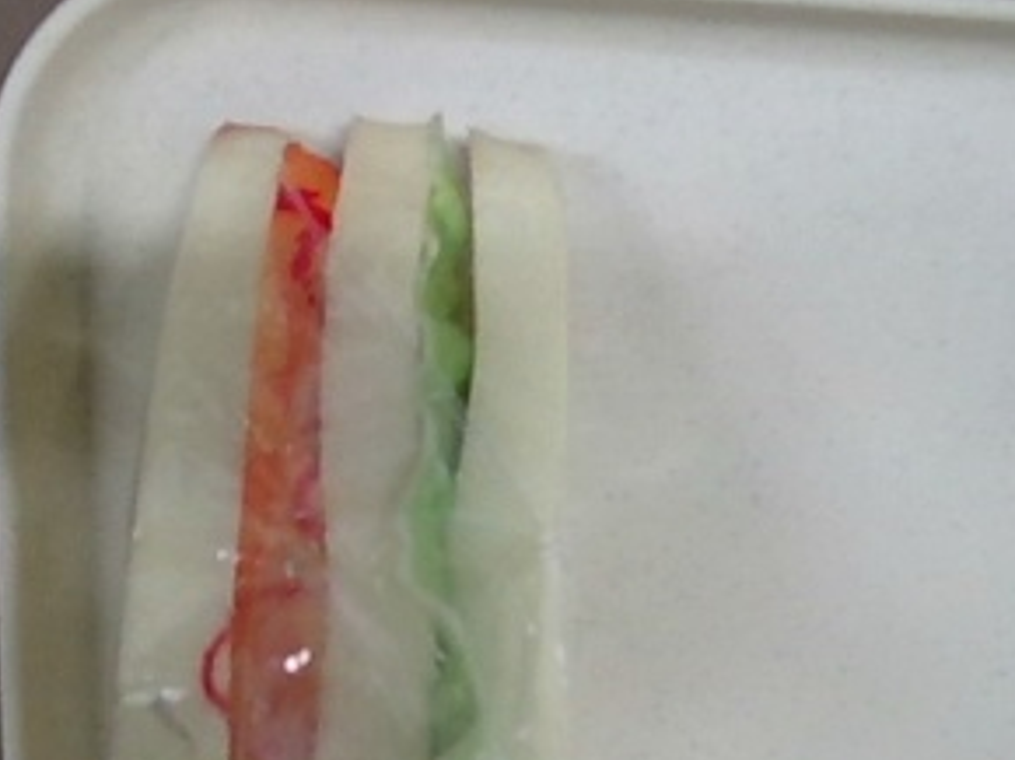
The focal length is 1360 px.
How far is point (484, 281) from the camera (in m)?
0.157
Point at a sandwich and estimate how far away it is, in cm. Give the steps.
Pixel: (341, 691)
Opposite edges: (109, 711), (560, 728)
Size in pixels = sqrt((560 - 109)^2 + (728 - 711)^2) = 451 px
Real size: about 4.4 cm
Depth = focal length * real size / size in pixels = 1360 * 4.4 / 451 = 13.3 cm
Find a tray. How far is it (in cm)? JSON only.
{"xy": [967, 443], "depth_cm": 21.0}
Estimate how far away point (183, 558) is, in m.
0.135
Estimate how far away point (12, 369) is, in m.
0.196
